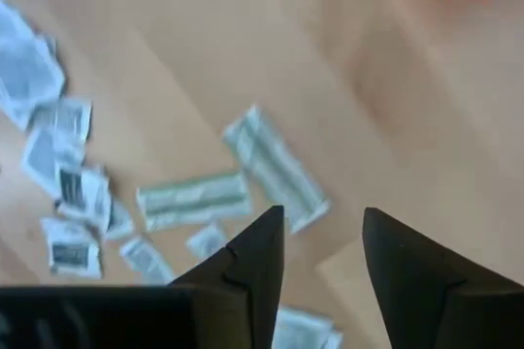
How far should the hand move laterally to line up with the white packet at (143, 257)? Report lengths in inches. left by 5.4
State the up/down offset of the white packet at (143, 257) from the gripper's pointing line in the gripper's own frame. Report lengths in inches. down by 3.8
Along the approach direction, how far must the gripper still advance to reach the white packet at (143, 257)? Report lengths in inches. 4.7
